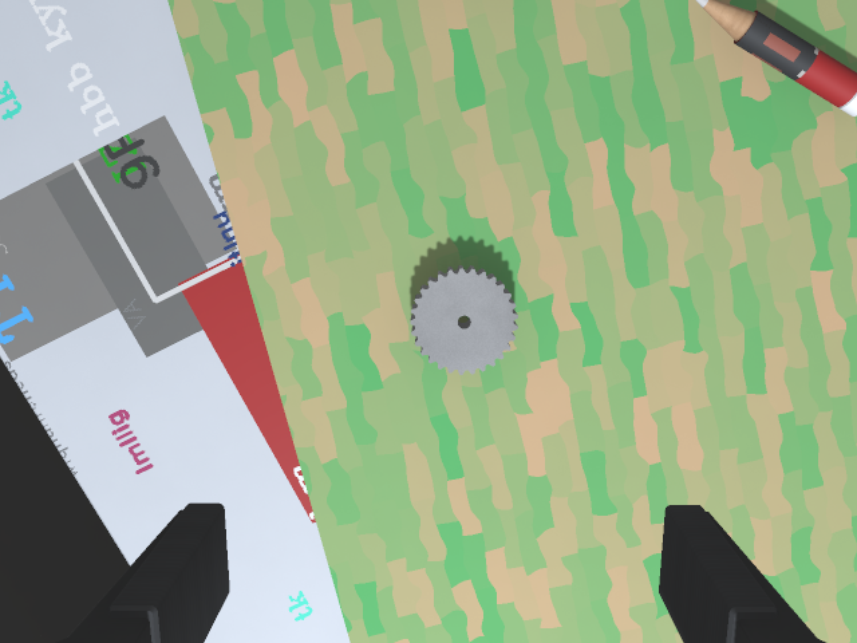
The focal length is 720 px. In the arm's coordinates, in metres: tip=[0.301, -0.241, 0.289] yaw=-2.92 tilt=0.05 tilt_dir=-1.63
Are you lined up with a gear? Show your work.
Gear: pixel (470, 335)
Going straight down, the gripper lands at: (440, 324)
Offset right in the image ~ 0.014 m
Offset up in the image ~ -0.006 m
Image right, in the arm's axes = (cos(yaw), sin(yaw)) = (cos(-2.92), sin(-2.92)) = (-0.976, -0.220)
Image up, in the arm's axes = (-sin(yaw), cos(yaw)) = (0.220, -0.976)
Move = offset right * image right + offset up * image up = 0.014 * (-0.976, -0.220) + (-0.006) * (0.220, -0.976) = (-0.015, 0.003) m
Goal = tip + move = (0.301, -0.241) + (-0.015, 0.003) = (0.286, -0.238) m
Length of the move = sqrt((-0.015)**2 + 0.003**2) = 0.015 m
Lined up (within 0.02 m)? 0.015 < 0.02, so yes
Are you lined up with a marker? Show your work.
Marker: pixel (794, 56)
Going straight down, the gripper lands at: (440, 324)
Offset right in the image ~ 0.162 m
Offset up in the image ~ 0.127 m
Image right, in the arm's axes = (cos(yaw), sin(yaw)) = (cos(-2.92), sin(-2.92)) = (-0.976, -0.220)
Image up, in the arm's axes = (-sin(yaw), cos(yaw)) = (0.220, -0.976)
Move = offset right * image right + offset up * image up = 0.162 * (-0.976, -0.220) + 0.127 * (0.220, -0.976) = (-0.130, -0.160) m
Goal = tip + move = (0.301, -0.241) + (-0.130, -0.160) = (0.171, -0.401) m
Length of the move = sqrt((-0.130)**2 + (-0.160)**2) = 0.206 m
Lined up (within 0.02 m)? 0.206 >= 0.02, so no
